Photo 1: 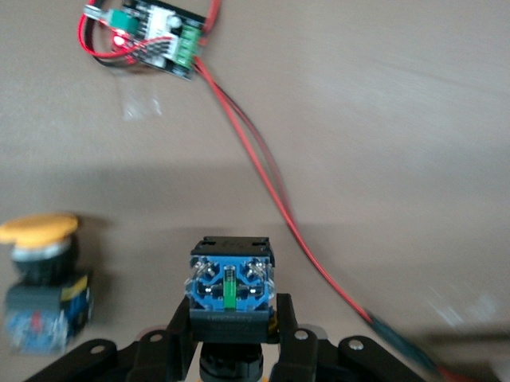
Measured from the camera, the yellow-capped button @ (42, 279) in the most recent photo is 18.4cm away.
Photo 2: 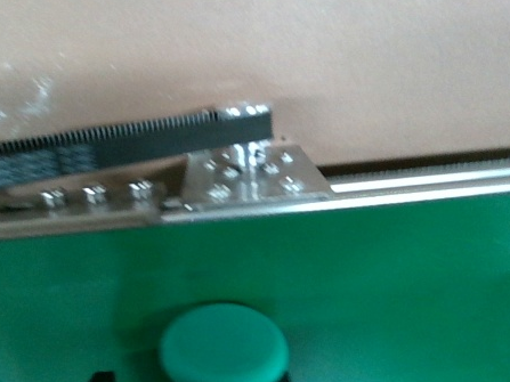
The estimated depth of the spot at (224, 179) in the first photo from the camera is 19.3cm.
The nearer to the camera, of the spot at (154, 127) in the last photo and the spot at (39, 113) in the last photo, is the spot at (154, 127) in the last photo.
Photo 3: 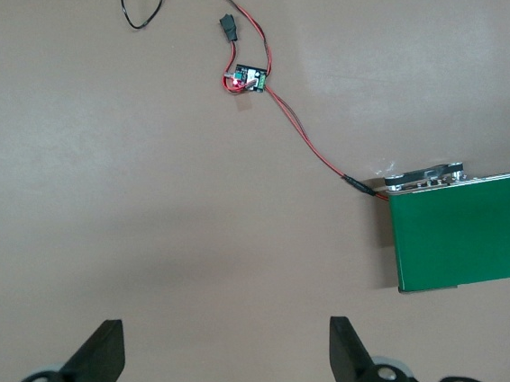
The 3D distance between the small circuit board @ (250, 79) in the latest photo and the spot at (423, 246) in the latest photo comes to 36.2cm.
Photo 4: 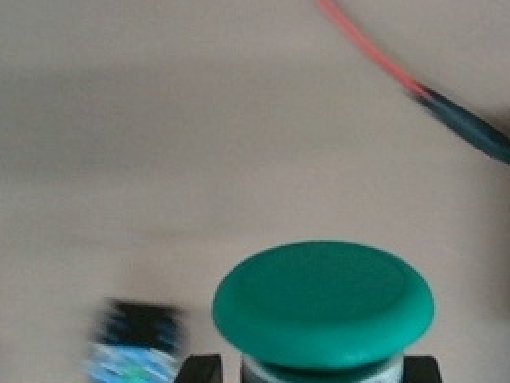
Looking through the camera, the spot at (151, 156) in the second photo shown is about 15.1cm away.
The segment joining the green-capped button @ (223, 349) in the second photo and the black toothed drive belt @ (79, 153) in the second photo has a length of 7.9cm.
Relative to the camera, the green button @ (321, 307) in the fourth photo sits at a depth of 13.2cm.
